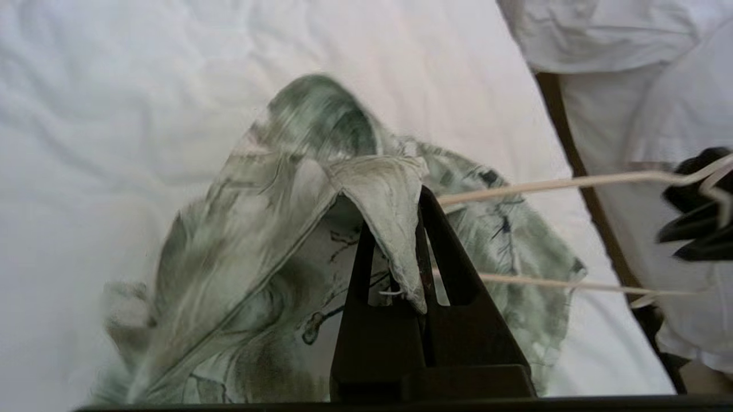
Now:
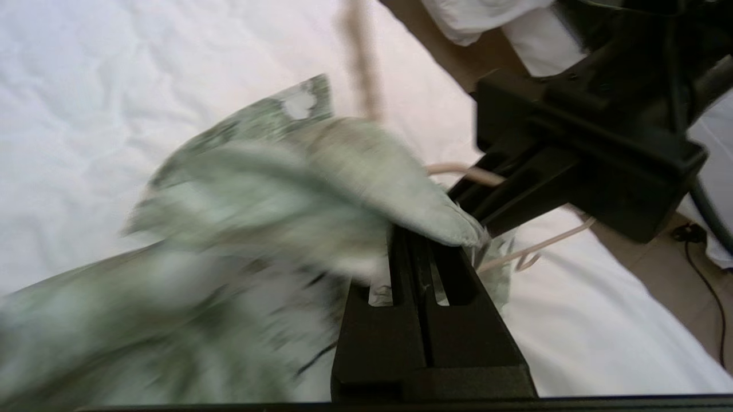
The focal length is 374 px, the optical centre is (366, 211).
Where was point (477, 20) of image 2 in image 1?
[544, 59]
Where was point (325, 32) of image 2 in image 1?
[456, 23]
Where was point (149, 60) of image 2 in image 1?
out of view
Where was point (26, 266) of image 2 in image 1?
[127, 150]
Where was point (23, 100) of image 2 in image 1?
out of view
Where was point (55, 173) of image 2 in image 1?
[169, 58]
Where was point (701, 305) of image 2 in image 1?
hidden
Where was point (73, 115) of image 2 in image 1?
[196, 2]
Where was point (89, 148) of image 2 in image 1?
[209, 45]
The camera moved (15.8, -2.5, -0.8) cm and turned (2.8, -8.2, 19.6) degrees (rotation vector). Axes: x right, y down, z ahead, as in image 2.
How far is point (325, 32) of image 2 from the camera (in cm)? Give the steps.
In image 1: (456, 23)
Lens distortion: small
With the camera's turn undone = (456, 23) rotated by (-2.8, 8.2, -19.6) degrees = (444, 11)
Disparity in x = 444 - 325 = 119 px
Pixels from centre = 444 - 366 = 78 px
Depth = (focal length * move right - pixels from centre * move ahead) / disparity = (374 * 15.8 - 78 * (-0.8)) / 119 = (5909.2 - (-62.4)) / 119 = 5971.6 / 119 = 50.2 cm
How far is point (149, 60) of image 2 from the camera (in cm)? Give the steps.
In image 1: out of view, so can't triangulate
Estimated depth ≈ 46.1 cm
